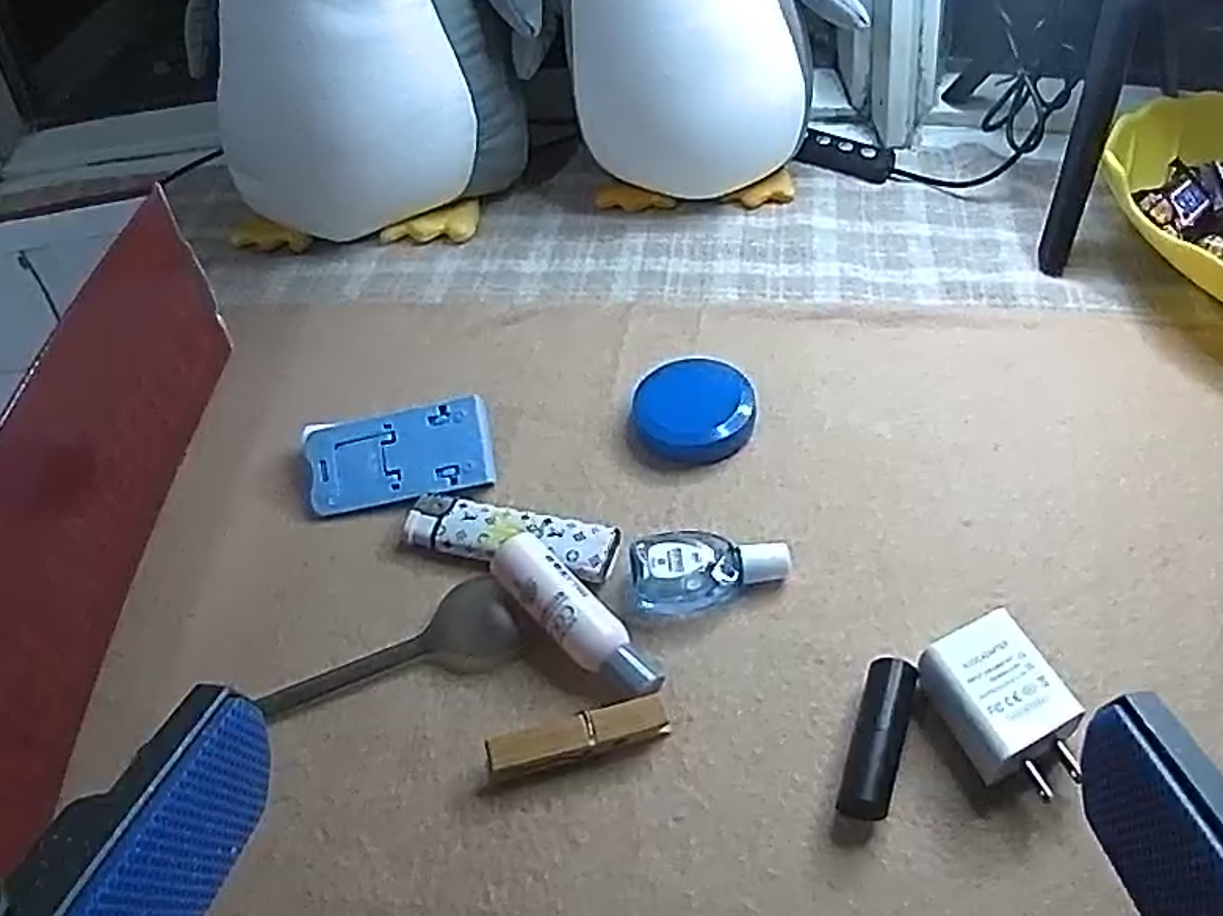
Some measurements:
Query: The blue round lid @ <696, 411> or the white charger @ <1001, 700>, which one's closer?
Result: The white charger.
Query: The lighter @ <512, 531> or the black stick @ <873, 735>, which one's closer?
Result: The black stick.
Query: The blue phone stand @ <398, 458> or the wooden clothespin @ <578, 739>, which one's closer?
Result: The wooden clothespin.
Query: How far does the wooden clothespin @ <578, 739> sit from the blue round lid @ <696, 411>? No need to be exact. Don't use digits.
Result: One hundred forty-four millimetres.
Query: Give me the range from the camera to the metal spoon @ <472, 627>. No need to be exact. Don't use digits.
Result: Three hundred thirty-two millimetres.
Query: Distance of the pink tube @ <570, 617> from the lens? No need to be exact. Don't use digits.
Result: Three hundred fifteen millimetres.
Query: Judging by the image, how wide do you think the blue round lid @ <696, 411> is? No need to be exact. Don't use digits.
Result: Fifty-two millimetres.
